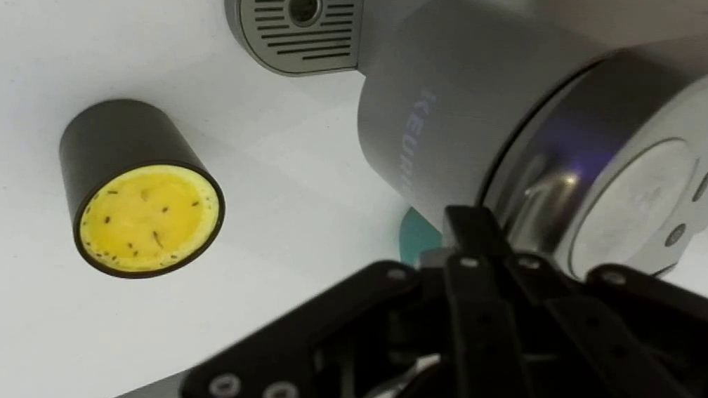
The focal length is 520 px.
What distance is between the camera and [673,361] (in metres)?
0.106

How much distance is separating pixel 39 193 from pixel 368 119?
0.282 meters

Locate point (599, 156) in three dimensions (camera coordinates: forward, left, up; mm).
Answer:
(159, -78, 13)

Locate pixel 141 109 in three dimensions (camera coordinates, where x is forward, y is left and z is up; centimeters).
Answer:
(37.5, 15.1, 6.4)

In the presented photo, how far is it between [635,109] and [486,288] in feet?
0.290

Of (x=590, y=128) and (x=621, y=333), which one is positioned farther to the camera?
(x=590, y=128)

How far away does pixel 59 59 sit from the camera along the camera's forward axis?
0.345 m

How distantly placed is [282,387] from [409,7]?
310 millimetres

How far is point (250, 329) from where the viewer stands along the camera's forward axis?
23.58 inches

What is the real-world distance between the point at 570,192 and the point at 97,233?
0.906 ft

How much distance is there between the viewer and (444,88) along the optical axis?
0.651ft

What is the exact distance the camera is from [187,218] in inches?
13.85

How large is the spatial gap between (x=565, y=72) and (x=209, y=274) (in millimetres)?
424

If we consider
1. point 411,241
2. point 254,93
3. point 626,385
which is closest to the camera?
point 626,385

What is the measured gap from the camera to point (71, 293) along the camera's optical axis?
45.1 centimetres

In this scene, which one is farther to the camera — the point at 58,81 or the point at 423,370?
the point at 58,81

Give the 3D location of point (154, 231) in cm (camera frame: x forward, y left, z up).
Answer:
(34.5, 13.0, -2.1)

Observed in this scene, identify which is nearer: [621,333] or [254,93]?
[621,333]

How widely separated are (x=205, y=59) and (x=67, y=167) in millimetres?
122

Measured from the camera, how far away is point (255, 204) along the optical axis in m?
0.496

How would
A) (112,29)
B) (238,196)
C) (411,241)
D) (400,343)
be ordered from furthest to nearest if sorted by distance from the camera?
(411,241), (238,196), (112,29), (400,343)

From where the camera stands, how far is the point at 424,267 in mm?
134

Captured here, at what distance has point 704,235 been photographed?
0.645m
